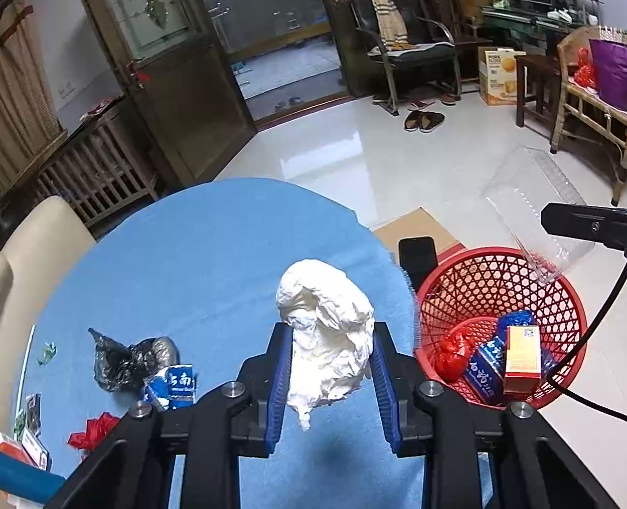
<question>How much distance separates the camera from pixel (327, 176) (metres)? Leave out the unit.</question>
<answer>1.690</answer>
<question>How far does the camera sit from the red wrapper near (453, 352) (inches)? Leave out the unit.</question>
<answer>14.8</answer>
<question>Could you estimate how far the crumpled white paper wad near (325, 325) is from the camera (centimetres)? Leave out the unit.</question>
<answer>11.6</answer>
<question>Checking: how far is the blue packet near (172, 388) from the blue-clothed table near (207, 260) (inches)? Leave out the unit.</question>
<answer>9.5</answer>
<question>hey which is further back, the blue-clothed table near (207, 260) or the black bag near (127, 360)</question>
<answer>blue-clothed table</answer>
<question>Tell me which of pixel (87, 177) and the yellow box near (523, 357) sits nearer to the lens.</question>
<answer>yellow box near (523, 357)</answer>
